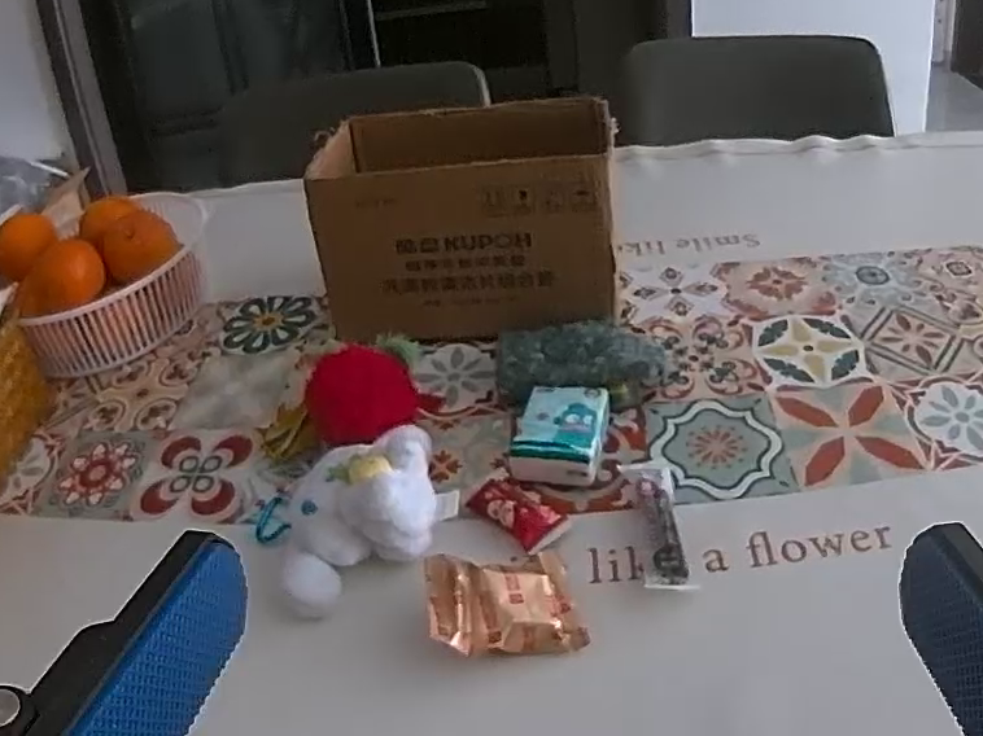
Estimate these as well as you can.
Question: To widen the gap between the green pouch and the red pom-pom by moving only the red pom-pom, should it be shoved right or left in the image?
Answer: left

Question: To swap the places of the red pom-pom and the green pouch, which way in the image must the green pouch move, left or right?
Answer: left

